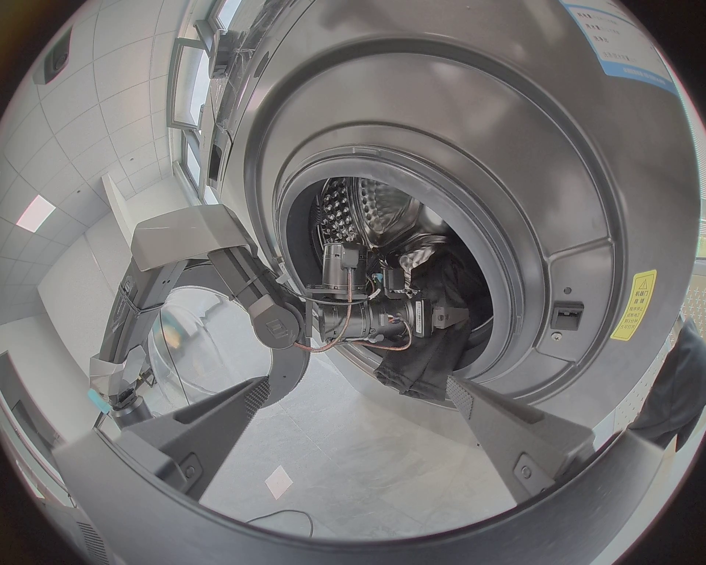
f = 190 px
[INFO] distance camera to the surface at (367,380) (inches): 17.1
[INFO] the surface at (318,402) observed depth (inches): 25.5
[INFO] the surface at (199,312) compared to the surface at (403,141), nearer: surface at (403,141)
